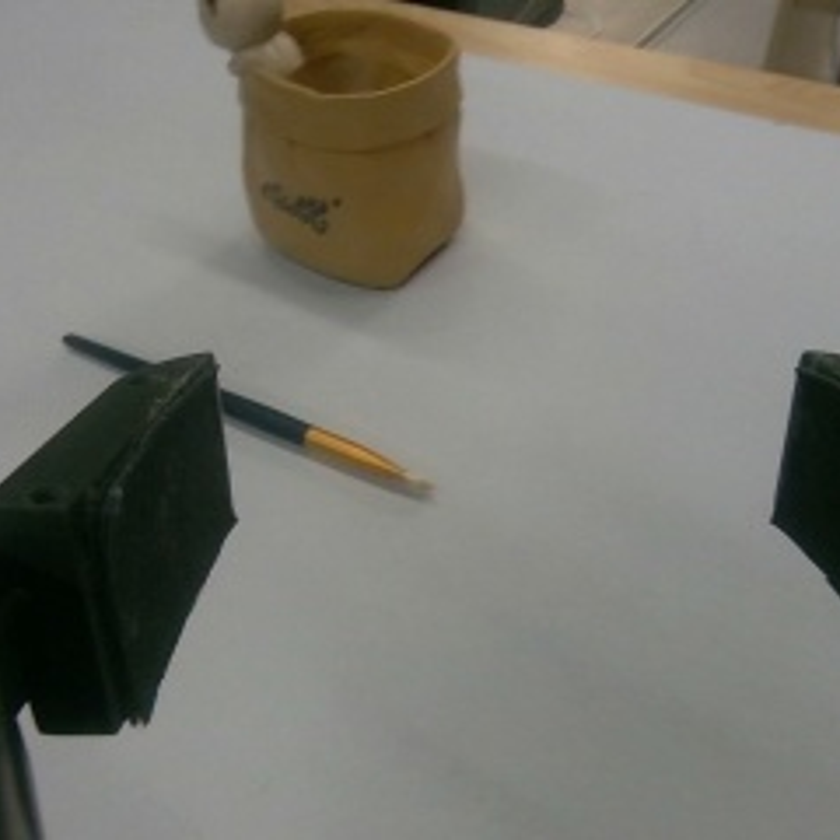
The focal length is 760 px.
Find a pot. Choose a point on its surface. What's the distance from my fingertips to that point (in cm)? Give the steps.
Where the fingertips would meet: at (510, 464), depth ≈ 11.2 cm
Pot: at (348, 145), depth ≈ 24.6 cm
Forward = object depth − fingertip depth = 24.6 − 11.2 = 13.4 cm
Right of the fingertips ≈ -4.2 cm
Down from the fingertips ≈ -9.5 cm
Total distance = √(forward² + right² + down²) = √(13.4² + (-4.2)² + (-9.5)²) = 17.0 cm
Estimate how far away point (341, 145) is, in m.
0.247
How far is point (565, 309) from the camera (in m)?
0.281
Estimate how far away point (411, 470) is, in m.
0.232
